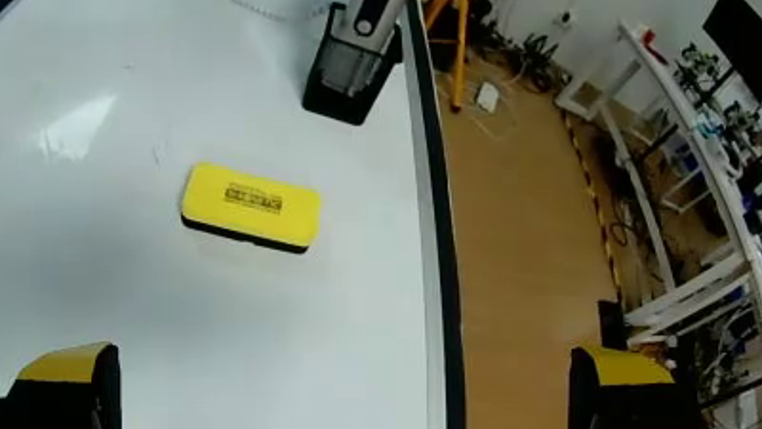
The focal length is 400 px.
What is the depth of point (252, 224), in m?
0.30
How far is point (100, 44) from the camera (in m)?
0.38
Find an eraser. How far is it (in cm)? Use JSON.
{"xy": [250, 204], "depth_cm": 30.9}
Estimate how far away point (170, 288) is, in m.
0.27
